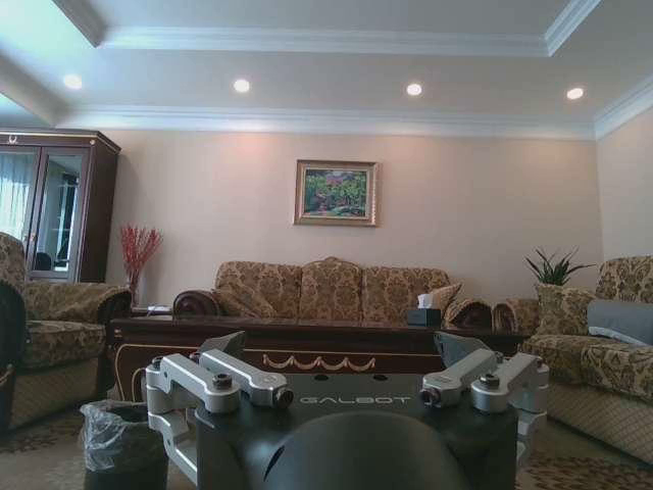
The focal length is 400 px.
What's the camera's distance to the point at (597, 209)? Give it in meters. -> 3.797 m
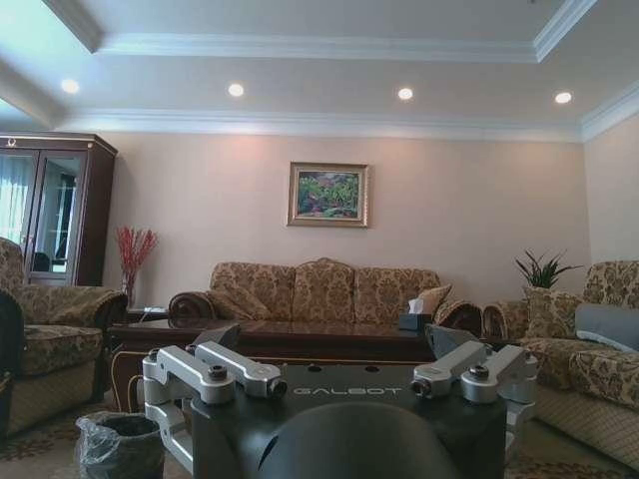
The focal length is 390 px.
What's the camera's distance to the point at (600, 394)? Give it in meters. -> 1.582 m
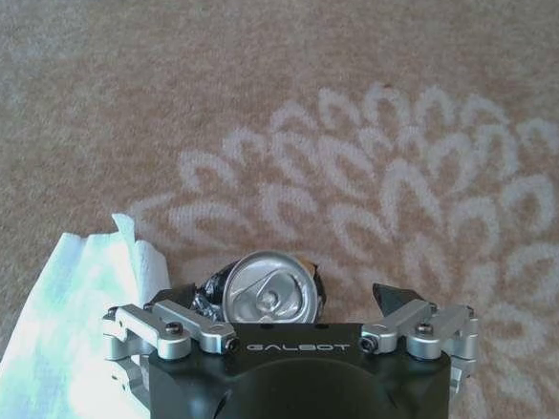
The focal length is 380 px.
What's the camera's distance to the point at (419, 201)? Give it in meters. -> 0.282 m
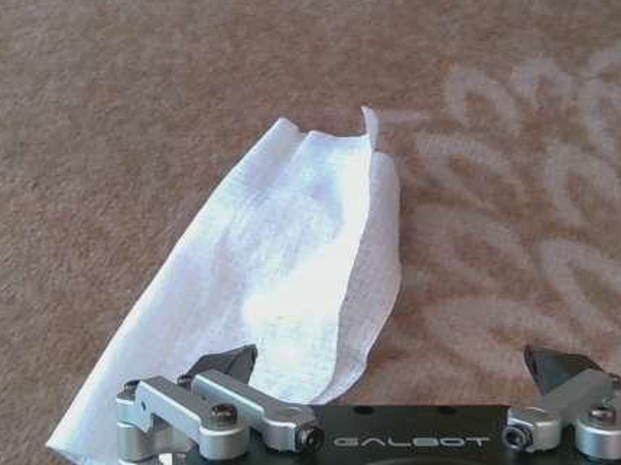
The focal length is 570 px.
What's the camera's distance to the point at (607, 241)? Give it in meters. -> 0.263 m
